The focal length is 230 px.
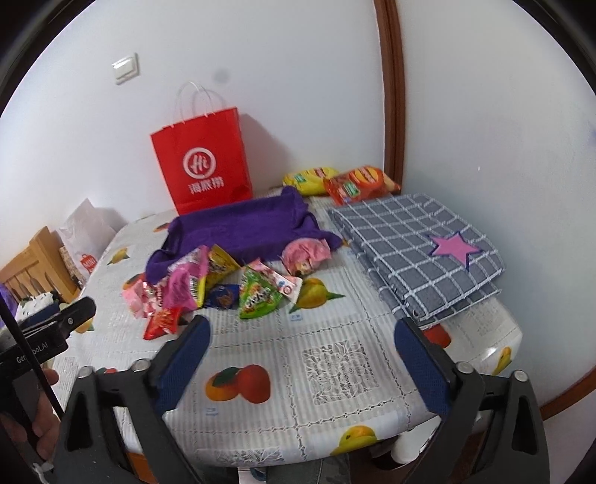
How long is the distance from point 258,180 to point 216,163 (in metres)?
0.191

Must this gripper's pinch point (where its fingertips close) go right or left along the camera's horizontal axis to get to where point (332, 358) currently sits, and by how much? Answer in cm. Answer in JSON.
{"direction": "right", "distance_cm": 3.4}

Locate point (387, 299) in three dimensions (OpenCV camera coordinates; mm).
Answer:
(120, 67, 308)

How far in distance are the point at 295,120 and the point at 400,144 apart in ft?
1.147

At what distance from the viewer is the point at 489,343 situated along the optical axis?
0.224 meters

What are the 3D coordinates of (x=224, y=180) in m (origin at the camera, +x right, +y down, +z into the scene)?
(-0.207, -0.189, 0.553)

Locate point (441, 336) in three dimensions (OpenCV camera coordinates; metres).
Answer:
(0.186, 0.112, 0.255)

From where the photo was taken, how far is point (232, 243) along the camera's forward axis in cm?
46.7

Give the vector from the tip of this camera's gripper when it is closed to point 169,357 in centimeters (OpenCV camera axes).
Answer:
(-5.3, 0.4, -5.8)

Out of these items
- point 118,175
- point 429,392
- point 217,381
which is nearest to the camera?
point 429,392

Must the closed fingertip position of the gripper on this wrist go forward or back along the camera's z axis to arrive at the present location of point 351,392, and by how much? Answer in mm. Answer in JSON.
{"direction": "forward", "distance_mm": 90}

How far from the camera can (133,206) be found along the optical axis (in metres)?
0.626

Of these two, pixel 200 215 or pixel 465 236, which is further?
pixel 200 215

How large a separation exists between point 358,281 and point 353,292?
25 mm

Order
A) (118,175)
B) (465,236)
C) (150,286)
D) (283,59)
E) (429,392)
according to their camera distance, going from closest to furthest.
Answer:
1. (429,392)
2. (150,286)
3. (465,236)
4. (283,59)
5. (118,175)

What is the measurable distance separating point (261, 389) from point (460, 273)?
0.327 m

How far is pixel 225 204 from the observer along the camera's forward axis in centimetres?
55.1

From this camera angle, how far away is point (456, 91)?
1.123 feet

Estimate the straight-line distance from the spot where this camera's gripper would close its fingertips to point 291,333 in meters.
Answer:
0.176

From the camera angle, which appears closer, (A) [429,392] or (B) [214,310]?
(A) [429,392]

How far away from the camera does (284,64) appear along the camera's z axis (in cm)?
48.0

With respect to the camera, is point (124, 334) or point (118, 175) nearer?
point (124, 334)

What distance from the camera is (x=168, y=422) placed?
0.184 metres

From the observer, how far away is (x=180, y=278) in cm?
31.1

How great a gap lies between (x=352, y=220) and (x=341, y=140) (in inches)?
14.43

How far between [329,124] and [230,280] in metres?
0.544

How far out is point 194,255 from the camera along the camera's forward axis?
1.077ft
